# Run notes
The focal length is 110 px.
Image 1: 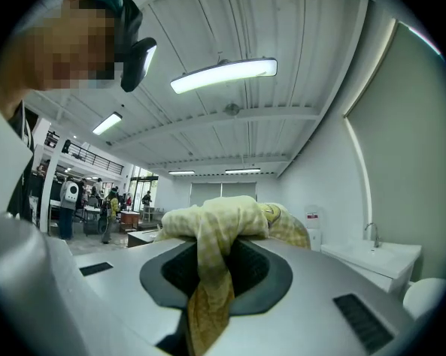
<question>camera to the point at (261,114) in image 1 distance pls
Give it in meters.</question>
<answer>1.67 m</answer>
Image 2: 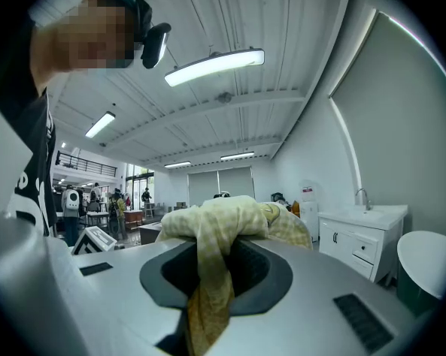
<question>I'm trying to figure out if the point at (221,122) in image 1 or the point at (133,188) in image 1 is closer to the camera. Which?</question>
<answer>the point at (221,122) in image 1</answer>
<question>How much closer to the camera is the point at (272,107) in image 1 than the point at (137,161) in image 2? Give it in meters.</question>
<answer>2.32 m</answer>
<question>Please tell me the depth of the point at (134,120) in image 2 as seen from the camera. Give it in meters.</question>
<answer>1.94 m</answer>
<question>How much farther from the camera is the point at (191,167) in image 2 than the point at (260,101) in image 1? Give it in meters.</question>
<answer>3.32 m</answer>
